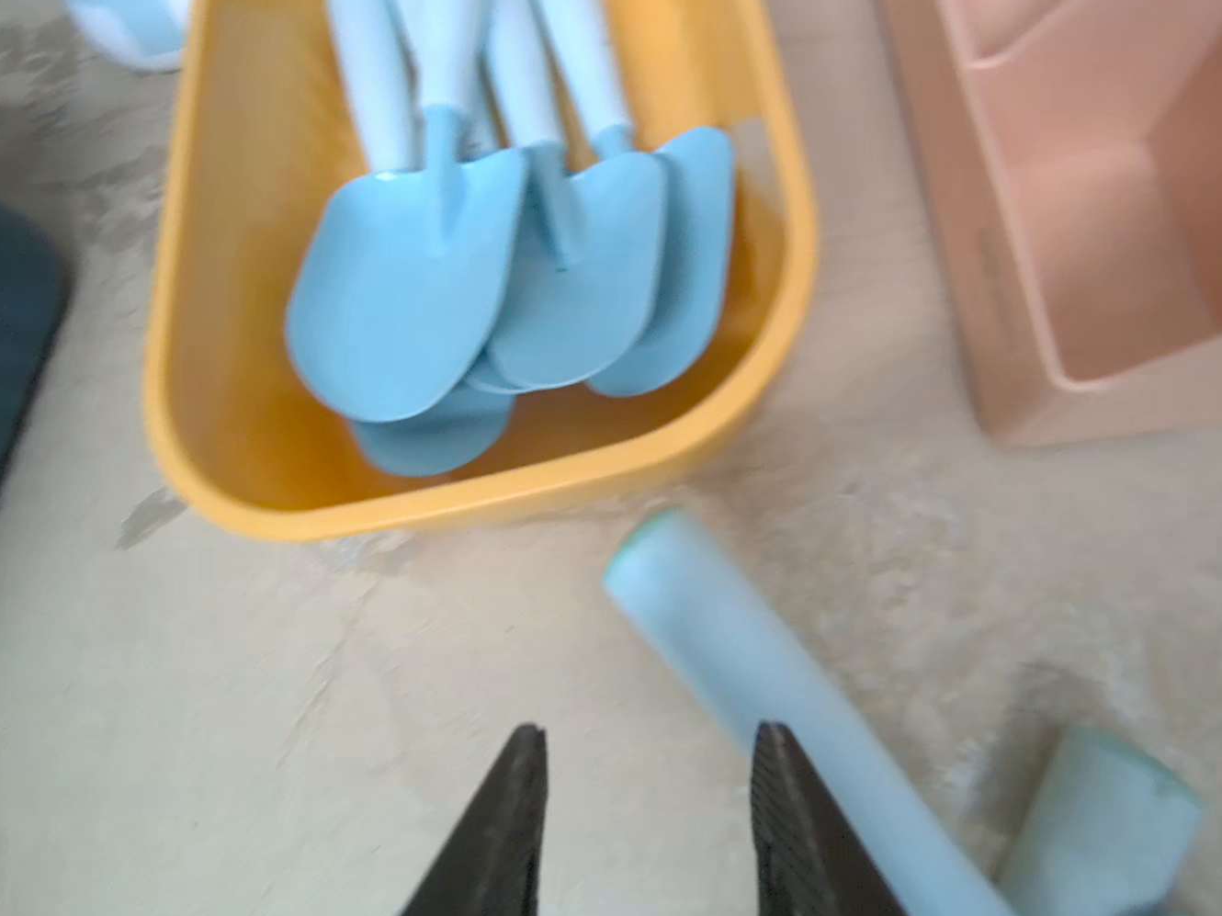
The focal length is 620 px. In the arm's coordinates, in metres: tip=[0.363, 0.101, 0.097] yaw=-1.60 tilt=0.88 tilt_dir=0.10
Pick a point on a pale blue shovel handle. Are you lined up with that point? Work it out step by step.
Pale blue shovel handle: at (729, 640)
Going straight down, the gripper lands at: (698, 746)
Offset right in the image: about 0.011 m
Offset up in the image: about 0.021 m
Image right, in the arm's axes = (cos(yaw), sin(yaw)) = (cos(-1.60), sin(-1.60)) = (-0.029, -1.000)
Image up, in the arm's axes = (-sin(yaw), cos(yaw)) = (1.000, -0.029)
Move = offset right * image right + offset up * image up = 0.011 * (-0.029, -1.000) + 0.021 * (1.000, -0.029) = (0.021, -0.012) m
New position = tip + move = (0.363, 0.101) + (0.021, -0.012) = (0.384, 0.089) m
Length of the move = sqrt(0.021^2 + (-0.012)^2) = 0.024 m
Lined up (within 0.02 m)? 0.024 >= 0.02, so no
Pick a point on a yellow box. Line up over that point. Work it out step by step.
Yellow box: at (186, 256)
Going straight down, the gripper lands at: (698, 746)
Offset right in the image: about -0.128 m
Offset up in the image: about 0.112 m
Image right, in the arm's axes = (cos(yaw), sin(yaw)) = (cos(-1.60), sin(-1.60)) = (-0.029, -1.000)
Image up, in the arm's axes = (-sin(yaw), cos(yaw)) = (1.000, -0.029)
Move = offset right * image right + offset up * image up = -0.128 * (-0.029, -1.000) + 0.112 * (1.000, -0.029) = (0.116, 0.125) m
New position = tip + move = (0.363, 0.101) + (0.116, 0.125) = (0.479, 0.226) m
Length of the move = sqrt(0.116^2 + 0.125^2) = 0.171 m
Lined up before the move (within 0.02 m)? 0.171 >= 0.02, so no
